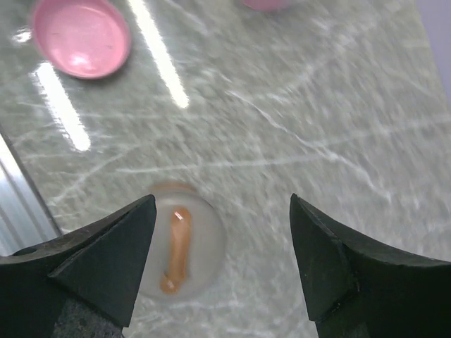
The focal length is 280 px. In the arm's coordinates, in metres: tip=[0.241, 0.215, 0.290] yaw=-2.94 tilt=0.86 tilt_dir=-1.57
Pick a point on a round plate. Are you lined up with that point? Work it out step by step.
Round plate: pixel (207, 248)
Spot straight below the gripper: (187, 173)
Error right in the image ≈ 0.009 m
Error up in the image ≈ -0.064 m
Image right, in the arm's axes = (cos(yaw), sin(yaw)) = (cos(-2.94), sin(-2.94)) = (-0.980, -0.200)
Image up, in the arm's axes = (-sin(yaw), cos(yaw)) = (0.200, -0.980)
Move = error right × image right + error up × image up = 0.009 × (-0.980, -0.200) + (-0.064) × (0.200, -0.980) = (-0.022, 0.061) m
Goal = tip + move = (0.241, 0.215) + (-0.022, 0.061) = (0.219, 0.276) m
Distance to move = √((-0.022)² + 0.061²) = 0.065 m
Lined up (within 0.02 m)? 0.065 ≥ 0.02, so no
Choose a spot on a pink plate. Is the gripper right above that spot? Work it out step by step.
Pink plate: pixel (82, 35)
Spot straight below the gripper: (187, 173)
Error right in the image ≈ -0.142 m
Error up in the image ≈ 0.189 m
Image right, in the arm's axes = (cos(yaw), sin(yaw)) = (cos(-2.94), sin(-2.94)) = (-0.980, -0.200)
Image up, in the arm's axes = (-sin(yaw), cos(yaw)) = (0.200, -0.980)
Move = error right × image right + error up × image up = -0.142 × (-0.980, -0.200) + 0.189 × (0.200, -0.980) = (0.177, -0.157) m
Goal = tip + move = (0.241, 0.215) + (0.177, -0.157) = (0.418, 0.058) m
Distance to move = √(0.177² + (-0.157)²) = 0.237 m
Lined up (within 0.02 m)? 0.237 ≥ 0.02, so no
